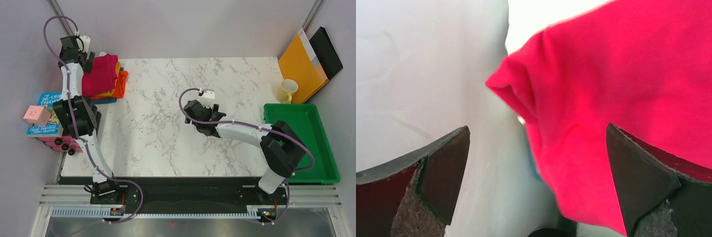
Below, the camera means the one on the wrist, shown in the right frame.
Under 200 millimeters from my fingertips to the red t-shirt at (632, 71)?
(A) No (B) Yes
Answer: (B) Yes
